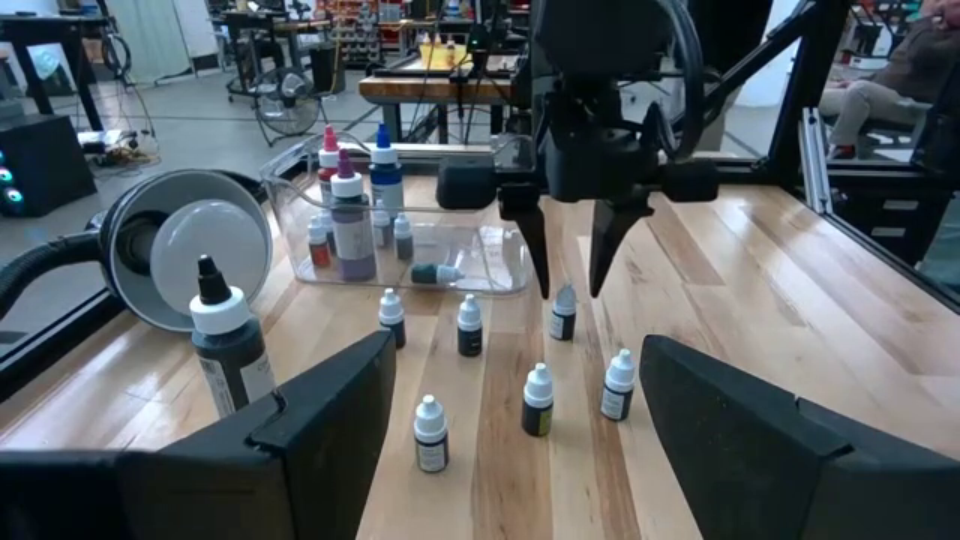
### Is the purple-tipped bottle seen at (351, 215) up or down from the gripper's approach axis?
down

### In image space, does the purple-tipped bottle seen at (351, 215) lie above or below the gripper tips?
above

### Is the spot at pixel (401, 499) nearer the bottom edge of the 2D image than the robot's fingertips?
yes

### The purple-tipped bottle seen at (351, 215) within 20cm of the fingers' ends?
no

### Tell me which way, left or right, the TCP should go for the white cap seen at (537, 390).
right

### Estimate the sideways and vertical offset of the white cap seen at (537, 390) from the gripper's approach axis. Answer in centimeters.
2.1 to the right and 10.9 down

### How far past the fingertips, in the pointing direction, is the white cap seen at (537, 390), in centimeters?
15.1

